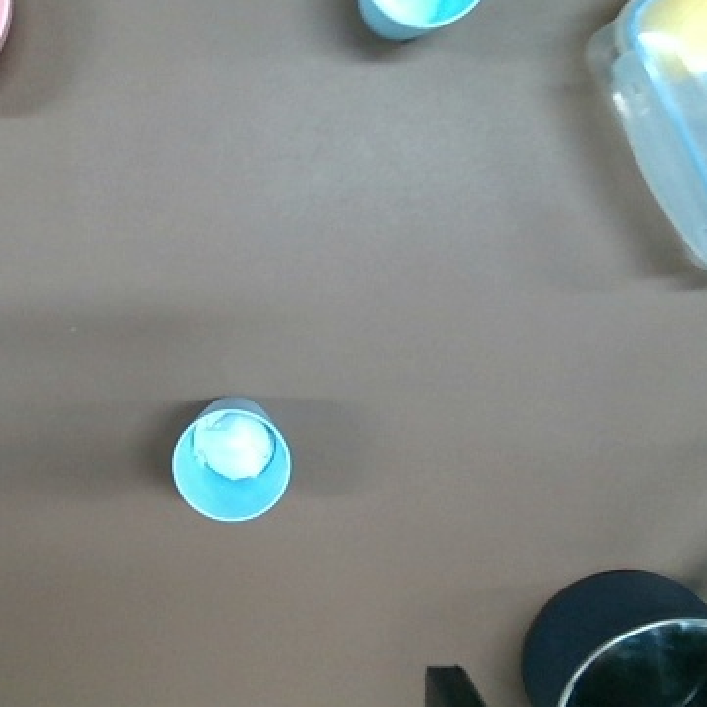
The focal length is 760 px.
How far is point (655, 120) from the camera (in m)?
0.457
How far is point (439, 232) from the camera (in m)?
0.534
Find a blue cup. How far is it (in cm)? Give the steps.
Position in the image: (232, 459)
Endpoints: (190, 506), (274, 423)
Apparent size = sqrt((274 - 190)^2 + (506 - 423)^2) = 118 px
Physical size: about 8.5 cm
Distance = focal length * physical size / apparent size = 760 * 8.5 / 118 = 54.7 cm
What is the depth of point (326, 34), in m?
0.502
